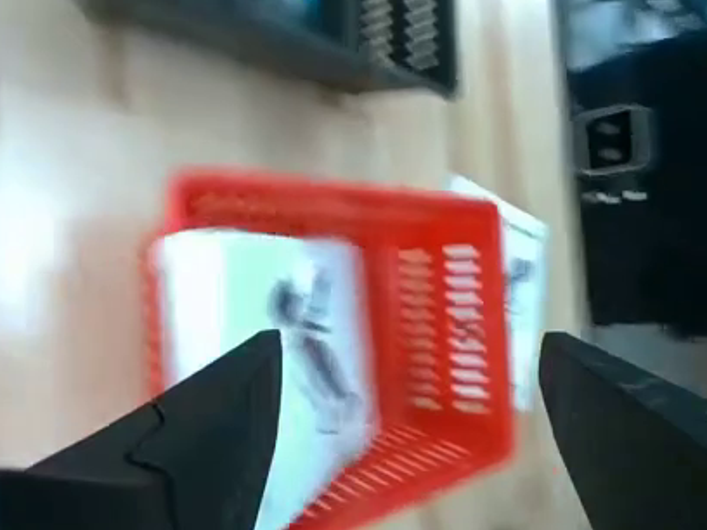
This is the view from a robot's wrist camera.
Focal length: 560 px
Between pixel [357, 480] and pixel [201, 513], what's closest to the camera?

pixel [201, 513]

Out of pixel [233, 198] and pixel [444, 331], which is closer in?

pixel [233, 198]

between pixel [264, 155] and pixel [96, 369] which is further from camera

pixel [264, 155]

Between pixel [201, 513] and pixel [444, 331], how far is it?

approximately 0.208 m

